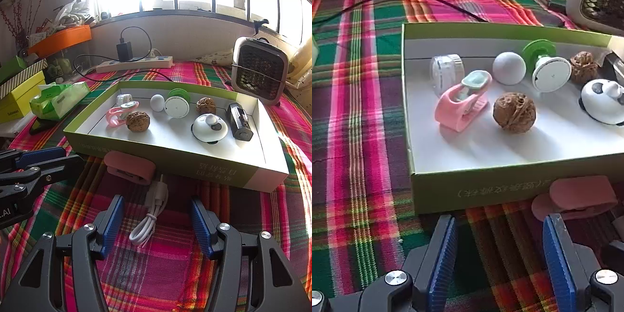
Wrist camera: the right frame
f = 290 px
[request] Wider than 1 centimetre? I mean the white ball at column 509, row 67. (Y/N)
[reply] Y
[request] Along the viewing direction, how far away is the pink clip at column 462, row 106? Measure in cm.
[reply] 17.0 centimetres
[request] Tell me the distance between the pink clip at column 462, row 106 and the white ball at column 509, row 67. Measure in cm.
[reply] 6.4 centimetres
